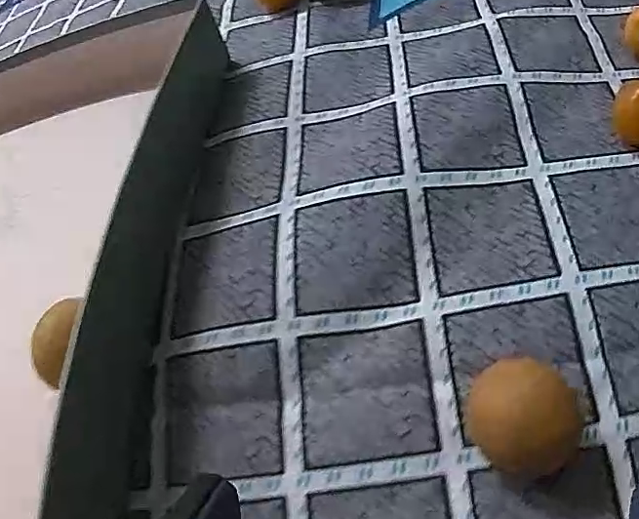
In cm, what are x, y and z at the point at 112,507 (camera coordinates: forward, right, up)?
(13.9, -5.6, -6.1)

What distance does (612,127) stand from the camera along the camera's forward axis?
0.182 meters

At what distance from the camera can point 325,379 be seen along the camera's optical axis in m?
0.156

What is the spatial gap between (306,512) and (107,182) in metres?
0.148

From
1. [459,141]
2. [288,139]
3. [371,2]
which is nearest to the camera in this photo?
[459,141]

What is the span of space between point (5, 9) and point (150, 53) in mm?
264

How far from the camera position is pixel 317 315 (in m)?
0.165

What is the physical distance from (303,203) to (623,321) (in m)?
0.102

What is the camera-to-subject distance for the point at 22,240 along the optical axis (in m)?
0.220

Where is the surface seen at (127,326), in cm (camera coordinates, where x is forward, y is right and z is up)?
(16.1, -5.4, -1.7)

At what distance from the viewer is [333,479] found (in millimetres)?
139

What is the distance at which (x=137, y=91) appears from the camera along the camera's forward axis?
0.849 feet

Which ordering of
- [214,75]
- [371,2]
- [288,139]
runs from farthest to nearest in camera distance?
[371,2] > [214,75] > [288,139]

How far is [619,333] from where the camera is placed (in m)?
0.140

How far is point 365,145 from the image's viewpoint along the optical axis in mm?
198

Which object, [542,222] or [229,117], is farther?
[229,117]

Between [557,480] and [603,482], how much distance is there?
11 millimetres

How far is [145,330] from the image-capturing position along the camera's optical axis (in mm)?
171

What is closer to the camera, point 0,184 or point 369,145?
point 369,145

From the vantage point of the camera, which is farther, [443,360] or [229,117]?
[229,117]

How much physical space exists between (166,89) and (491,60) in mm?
117

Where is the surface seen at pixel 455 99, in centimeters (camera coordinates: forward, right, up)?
(20.2, 4.6, 5.7)

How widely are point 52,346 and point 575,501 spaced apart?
0.142 meters
